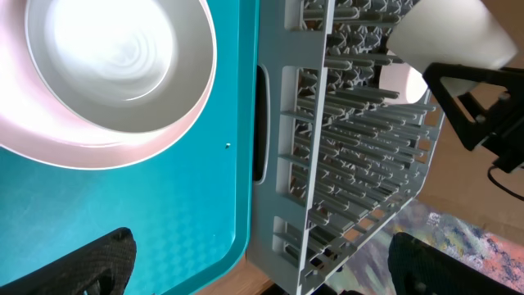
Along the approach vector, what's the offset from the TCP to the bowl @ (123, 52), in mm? 157 millimeters
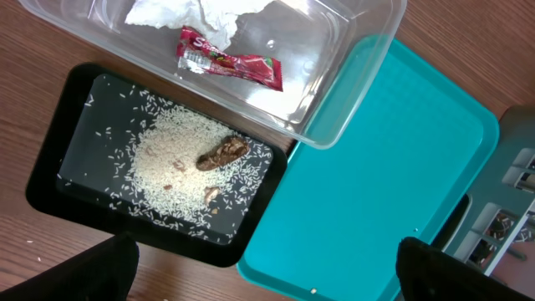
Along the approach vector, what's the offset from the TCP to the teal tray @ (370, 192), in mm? 290 millimeters
